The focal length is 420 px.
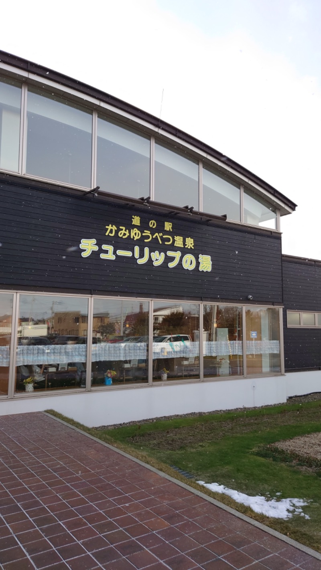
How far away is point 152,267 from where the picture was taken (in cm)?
916

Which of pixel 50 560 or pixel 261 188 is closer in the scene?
pixel 50 560

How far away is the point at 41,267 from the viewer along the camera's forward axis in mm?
7605

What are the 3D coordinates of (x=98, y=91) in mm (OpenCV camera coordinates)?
(-1260, -3903, 8406)

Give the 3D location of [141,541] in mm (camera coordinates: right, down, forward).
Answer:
(-140, 1886, 3059)

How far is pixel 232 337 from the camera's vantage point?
34.8 ft

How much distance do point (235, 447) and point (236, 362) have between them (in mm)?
3764

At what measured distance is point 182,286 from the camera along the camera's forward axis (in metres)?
9.63

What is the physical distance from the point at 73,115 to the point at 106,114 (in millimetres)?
778

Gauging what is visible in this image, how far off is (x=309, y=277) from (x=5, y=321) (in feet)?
33.2

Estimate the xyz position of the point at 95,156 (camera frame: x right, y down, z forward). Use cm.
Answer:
(-133, -264, 855)

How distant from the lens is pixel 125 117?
29.3ft

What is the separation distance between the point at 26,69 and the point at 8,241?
125 inches

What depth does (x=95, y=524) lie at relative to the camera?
130 inches

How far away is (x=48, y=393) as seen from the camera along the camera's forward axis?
7.55 m

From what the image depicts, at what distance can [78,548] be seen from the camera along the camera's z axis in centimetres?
295

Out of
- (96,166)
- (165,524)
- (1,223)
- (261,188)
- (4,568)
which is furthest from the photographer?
(261,188)

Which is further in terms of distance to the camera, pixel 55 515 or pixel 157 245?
pixel 157 245

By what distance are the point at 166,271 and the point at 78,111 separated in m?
3.84

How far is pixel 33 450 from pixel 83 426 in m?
1.45

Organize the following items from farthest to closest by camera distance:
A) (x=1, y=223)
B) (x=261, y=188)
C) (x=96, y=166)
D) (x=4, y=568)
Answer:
(x=261, y=188)
(x=96, y=166)
(x=1, y=223)
(x=4, y=568)

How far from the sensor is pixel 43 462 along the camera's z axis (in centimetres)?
478

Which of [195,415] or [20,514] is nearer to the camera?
[20,514]
